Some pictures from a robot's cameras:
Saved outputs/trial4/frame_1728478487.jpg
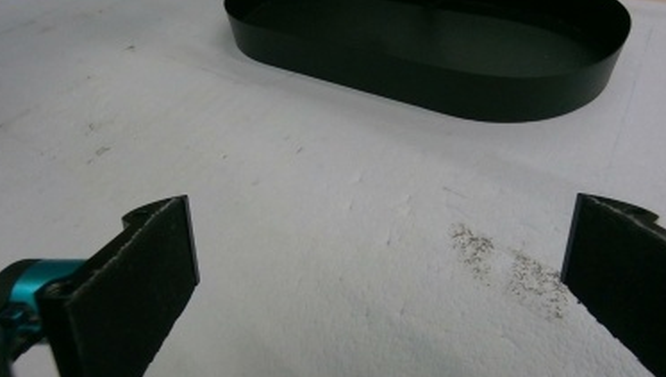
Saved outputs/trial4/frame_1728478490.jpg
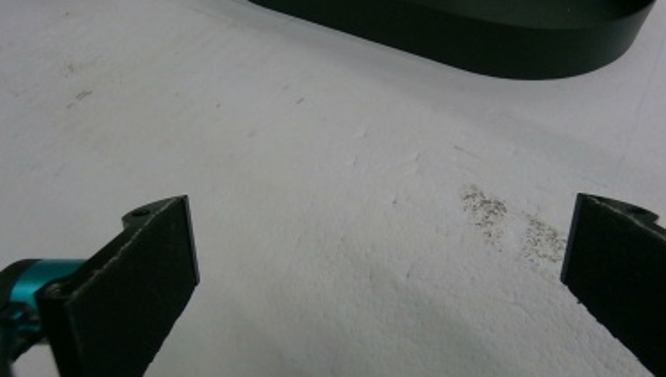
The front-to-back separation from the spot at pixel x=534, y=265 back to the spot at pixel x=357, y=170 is 3.4 cm.
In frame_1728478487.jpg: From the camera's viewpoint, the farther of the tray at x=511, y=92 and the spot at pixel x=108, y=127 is the spot at pixel x=108, y=127.
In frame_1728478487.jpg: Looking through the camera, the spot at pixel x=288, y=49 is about 27.1 cm away.
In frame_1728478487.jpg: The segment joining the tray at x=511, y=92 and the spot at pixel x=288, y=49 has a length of 14.9 cm.
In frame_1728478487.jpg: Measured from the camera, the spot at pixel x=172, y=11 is 39.0 cm away.
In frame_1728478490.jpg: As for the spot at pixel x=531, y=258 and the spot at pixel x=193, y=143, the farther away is the spot at pixel x=193, y=143.
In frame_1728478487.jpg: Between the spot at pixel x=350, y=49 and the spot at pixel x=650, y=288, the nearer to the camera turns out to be the spot at pixel x=650, y=288.
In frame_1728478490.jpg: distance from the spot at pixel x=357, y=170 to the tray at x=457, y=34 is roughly 9.4 cm
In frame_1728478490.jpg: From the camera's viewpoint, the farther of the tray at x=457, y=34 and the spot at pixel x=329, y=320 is the tray at x=457, y=34.
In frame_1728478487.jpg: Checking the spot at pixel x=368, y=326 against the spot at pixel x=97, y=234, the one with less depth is the spot at pixel x=368, y=326.
